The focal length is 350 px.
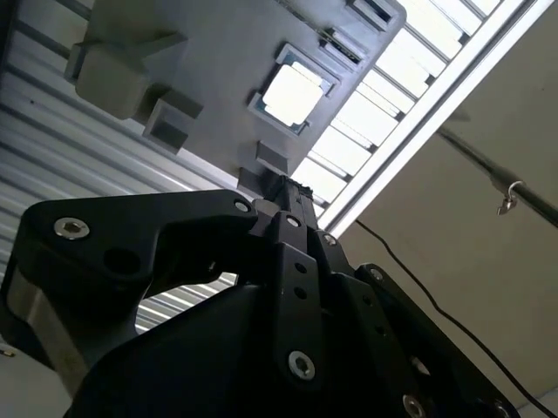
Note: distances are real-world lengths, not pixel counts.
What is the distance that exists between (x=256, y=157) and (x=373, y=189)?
0.138 meters

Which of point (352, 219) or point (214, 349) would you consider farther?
point (352, 219)

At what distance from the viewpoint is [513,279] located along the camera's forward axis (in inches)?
62.20

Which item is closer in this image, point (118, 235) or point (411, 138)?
point (118, 235)

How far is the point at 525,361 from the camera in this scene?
1953 millimetres

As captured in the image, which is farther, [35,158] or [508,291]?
[508,291]

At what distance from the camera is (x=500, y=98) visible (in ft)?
3.713

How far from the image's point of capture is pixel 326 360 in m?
0.070

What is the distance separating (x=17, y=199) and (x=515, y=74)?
1.335m

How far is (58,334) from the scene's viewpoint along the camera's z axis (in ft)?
0.216

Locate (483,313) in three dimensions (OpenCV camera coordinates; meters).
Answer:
(1.024, 0.523, 1.705)

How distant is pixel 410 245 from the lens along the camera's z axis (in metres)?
1.466

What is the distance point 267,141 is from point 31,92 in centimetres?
22.0

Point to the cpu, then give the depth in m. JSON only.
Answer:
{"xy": [292, 95], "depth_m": 0.296}

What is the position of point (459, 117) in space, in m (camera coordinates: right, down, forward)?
(0.614, -0.311, 1.162)

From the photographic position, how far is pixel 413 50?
29.9 cm

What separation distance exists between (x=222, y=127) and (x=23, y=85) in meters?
0.183

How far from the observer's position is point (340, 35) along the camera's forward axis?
264 millimetres
